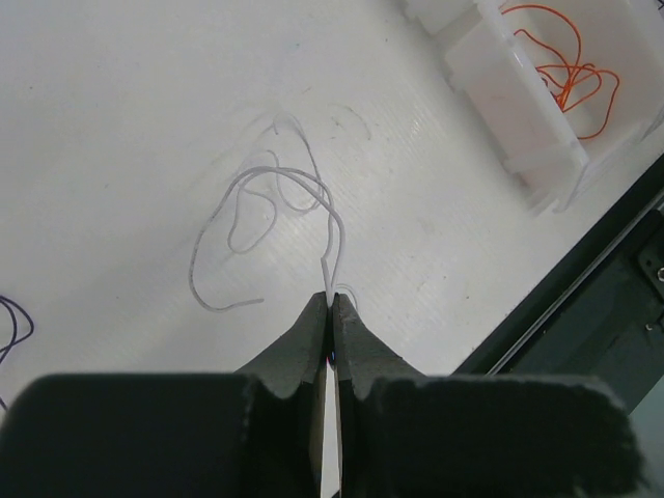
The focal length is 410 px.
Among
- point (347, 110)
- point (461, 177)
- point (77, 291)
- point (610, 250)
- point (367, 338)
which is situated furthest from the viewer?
point (610, 250)

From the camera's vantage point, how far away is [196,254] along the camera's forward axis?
0.31 m

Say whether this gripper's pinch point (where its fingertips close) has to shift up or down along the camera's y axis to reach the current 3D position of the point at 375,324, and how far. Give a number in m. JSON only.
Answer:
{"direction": "down", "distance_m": 0.041}

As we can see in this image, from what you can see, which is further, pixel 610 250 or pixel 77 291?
pixel 610 250

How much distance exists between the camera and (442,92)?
35.6 cm

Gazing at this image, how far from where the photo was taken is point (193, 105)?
30.8cm

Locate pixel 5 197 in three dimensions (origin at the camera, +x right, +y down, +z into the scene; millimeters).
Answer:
(-228, -40, 279)

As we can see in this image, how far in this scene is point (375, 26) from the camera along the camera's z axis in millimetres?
341

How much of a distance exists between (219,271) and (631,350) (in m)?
0.40

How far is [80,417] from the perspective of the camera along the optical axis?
0.03 metres

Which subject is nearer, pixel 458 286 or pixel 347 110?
pixel 347 110

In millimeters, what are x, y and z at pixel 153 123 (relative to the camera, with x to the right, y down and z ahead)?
(-135, -98, 301)

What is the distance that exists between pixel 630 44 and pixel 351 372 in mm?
390

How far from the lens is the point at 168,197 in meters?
0.30

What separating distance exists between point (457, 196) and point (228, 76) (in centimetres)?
21.4

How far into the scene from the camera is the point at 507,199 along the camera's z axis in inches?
14.66

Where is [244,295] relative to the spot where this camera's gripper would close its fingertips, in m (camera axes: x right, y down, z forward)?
(-0.069, 0.014, 0.169)

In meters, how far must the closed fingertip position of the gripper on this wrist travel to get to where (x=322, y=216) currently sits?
0.19

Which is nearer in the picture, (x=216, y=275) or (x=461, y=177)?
(x=216, y=275)

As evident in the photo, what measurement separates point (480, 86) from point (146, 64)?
0.26 meters

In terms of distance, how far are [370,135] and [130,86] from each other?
0.19 m

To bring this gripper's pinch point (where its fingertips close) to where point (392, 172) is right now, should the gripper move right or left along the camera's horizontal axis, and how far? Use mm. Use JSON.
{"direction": "right", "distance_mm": 51}

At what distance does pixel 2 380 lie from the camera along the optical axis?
0.919 ft

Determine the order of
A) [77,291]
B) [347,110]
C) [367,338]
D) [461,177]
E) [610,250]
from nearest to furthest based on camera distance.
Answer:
1. [367,338]
2. [77,291]
3. [347,110]
4. [461,177]
5. [610,250]

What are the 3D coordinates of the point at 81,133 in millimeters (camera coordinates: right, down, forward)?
(-182, -88, 290)

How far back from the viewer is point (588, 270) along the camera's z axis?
39.4cm

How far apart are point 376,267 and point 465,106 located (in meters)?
0.17
